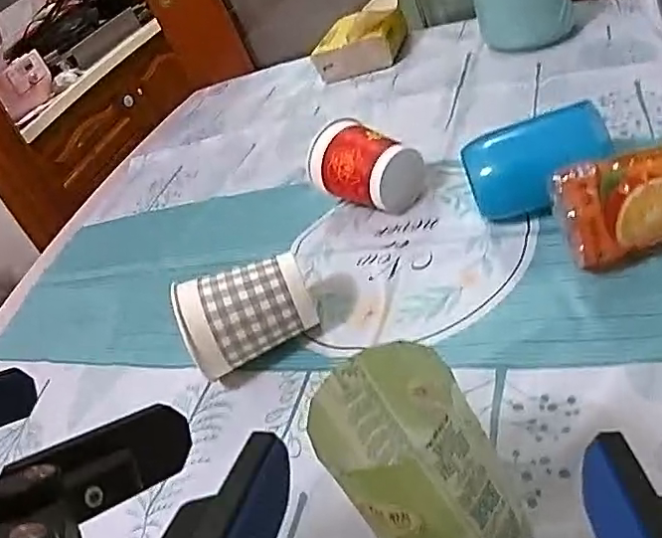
distance from camera to the spot at pixel <7, 118>?
1.354 metres from the camera.
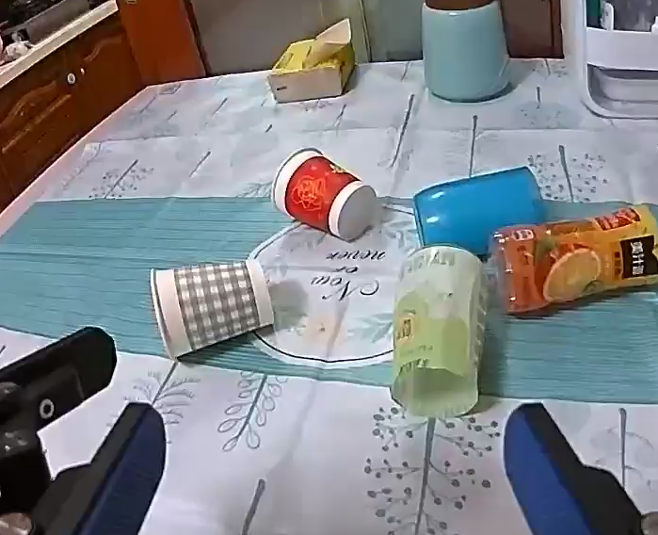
distance from camera to the spot at pixel <573, 432>?
0.332 metres from the camera.
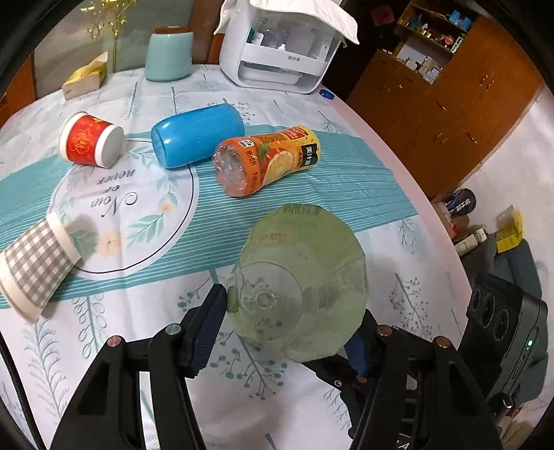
distance from camera to the spot at pixel <282, 224>?
0.087 metres from the camera.
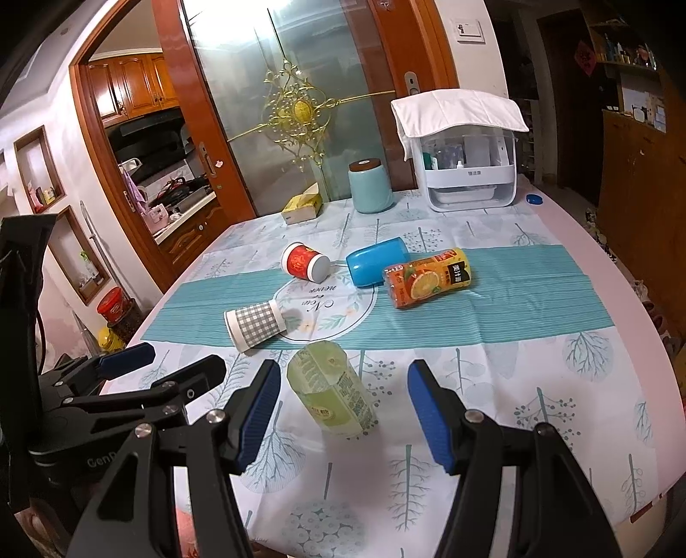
distance from camera to the spot at pixel <182, 266>?
1.466 metres from the camera.
